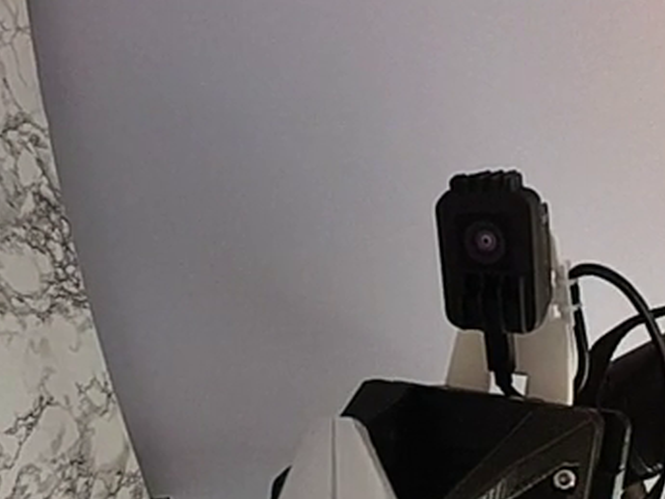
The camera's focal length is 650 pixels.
Question: Is the separation between the spot at x=396, y=133 and the camera under 1 m? Return a boolean.
Answer: true

Question: Let me know the depth of the spot at x=60, y=168. [meters] Use a full sentence.
Answer: Seen from the camera, the spot at x=60, y=168 lies at a depth of 0.761 m.

Question: Distance between the spot at x=396, y=133 and the spot at x=278, y=328 please
[meters] Use a full sentence.
Answer: The distance from the spot at x=396, y=133 to the spot at x=278, y=328 is 0.271 m.

Question: how far away is the spot at x=170, y=405 from the camera in this shot
[meters] Tell me briefly.
Answer: The scene depth at the spot at x=170, y=405 is 0.789 m.

Question: For this image, is the spot at x=76, y=87 less than 1 m away from the camera? Return a boolean.
Answer: true

Question: camera to the spot at x=105, y=183 distance pls
[meters] Use a full sentence.
Answer: The camera sees the spot at x=105, y=183 at a depth of 0.762 m.

Question: Please report the distance between the lens and the spot at x=141, y=498. [meters] Use a full sentence.
Answer: The distance from the camera to the spot at x=141, y=498 is 0.726 m.

